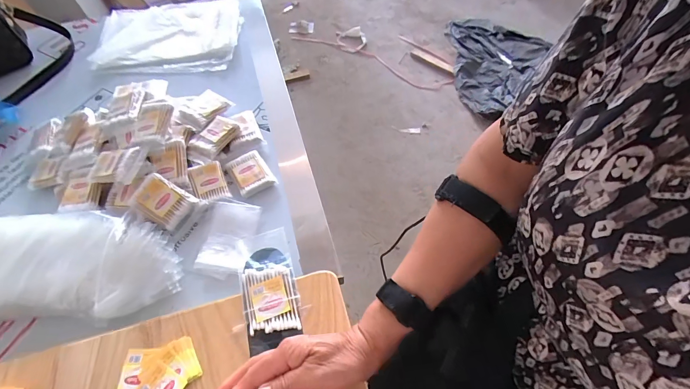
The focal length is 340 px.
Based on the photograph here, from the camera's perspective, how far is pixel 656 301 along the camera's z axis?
0.16 meters

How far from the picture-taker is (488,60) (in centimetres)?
133.2

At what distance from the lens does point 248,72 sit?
721 millimetres

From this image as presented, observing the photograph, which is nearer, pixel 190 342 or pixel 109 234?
pixel 190 342

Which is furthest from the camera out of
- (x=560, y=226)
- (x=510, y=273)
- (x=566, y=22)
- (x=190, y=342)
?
(x=566, y=22)

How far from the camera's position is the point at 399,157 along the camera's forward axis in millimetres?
1155

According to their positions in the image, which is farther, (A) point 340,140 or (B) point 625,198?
(A) point 340,140

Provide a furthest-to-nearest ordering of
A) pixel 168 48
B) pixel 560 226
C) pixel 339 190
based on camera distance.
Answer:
pixel 339 190, pixel 168 48, pixel 560 226

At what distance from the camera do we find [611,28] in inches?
7.37

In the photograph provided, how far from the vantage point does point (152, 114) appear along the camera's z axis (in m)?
0.52

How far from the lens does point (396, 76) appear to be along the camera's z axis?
1.33 meters

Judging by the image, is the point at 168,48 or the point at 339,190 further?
the point at 339,190

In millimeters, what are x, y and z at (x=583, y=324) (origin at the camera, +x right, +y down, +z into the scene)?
(145, 79, 205)

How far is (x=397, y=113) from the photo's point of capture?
48.61 inches

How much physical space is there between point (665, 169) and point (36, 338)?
0.63m

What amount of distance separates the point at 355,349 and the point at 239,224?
11.42 inches

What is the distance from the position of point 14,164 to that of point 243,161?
1.324ft

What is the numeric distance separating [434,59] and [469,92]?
0.24 metres

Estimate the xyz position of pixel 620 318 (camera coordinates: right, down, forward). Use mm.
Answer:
(142, 64, 174)

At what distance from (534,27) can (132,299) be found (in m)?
1.70

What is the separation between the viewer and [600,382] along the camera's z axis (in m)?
0.20

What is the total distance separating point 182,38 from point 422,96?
841 mm

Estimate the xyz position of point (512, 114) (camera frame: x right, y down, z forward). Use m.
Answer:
(0.133, -0.064, 0.269)
